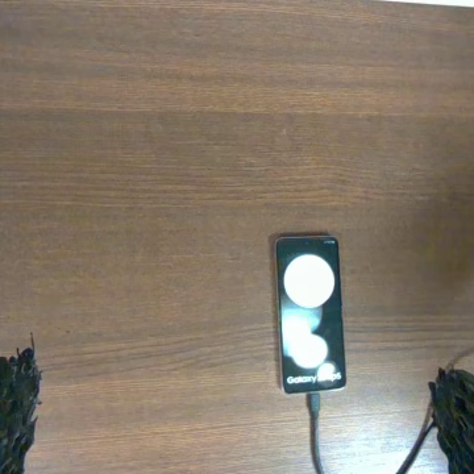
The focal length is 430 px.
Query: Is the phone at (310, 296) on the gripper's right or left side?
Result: Right
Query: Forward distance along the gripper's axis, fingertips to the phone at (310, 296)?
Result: 12.5 inches
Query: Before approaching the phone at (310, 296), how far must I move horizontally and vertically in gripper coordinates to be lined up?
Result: 2.8 inches to the right, 7.4 inches down
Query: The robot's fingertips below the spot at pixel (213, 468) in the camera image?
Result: No
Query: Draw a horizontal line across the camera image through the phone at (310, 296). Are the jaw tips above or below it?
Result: Below
